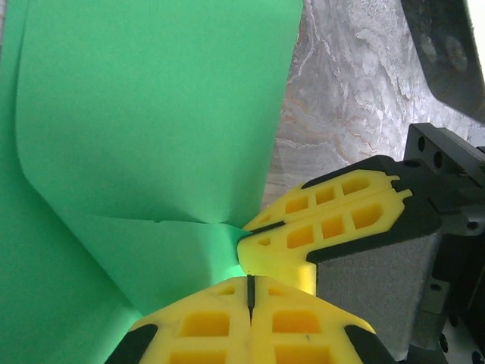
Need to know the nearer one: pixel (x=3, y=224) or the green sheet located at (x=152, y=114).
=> Pixel (x=3, y=224)
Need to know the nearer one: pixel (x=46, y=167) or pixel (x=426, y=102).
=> Pixel (x=46, y=167)
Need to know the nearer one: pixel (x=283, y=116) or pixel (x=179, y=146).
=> Pixel (x=179, y=146)
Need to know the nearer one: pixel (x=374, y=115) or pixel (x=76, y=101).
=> Pixel (x=76, y=101)
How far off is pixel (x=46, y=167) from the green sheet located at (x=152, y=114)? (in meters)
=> 0.032 m
